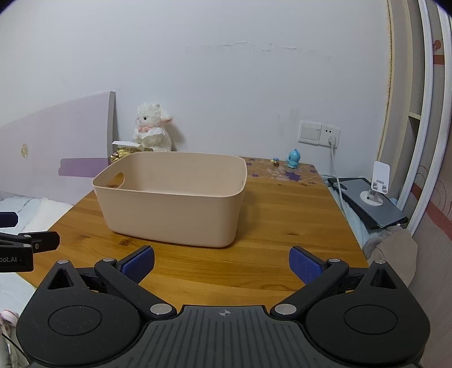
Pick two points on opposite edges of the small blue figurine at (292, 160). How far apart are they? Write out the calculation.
Physical span ≈ 7.5 cm
Endpoints: (291, 168), (295, 148)
Span in pixels = √((295 - 291)² + (168 - 148)²) = 20 px
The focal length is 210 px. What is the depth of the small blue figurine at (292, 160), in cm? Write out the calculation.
Depth = focal length × physical span / span in pixels = 210 × 7.5 / 20 = 78.8 cm
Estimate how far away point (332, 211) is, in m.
0.517
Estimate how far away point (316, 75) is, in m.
0.651
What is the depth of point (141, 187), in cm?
53.9
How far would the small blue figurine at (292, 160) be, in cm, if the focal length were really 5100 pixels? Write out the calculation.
Depth = focal length × physical span / span in pixels = 5100 × 7.5 / 20 = 1912.5 cm
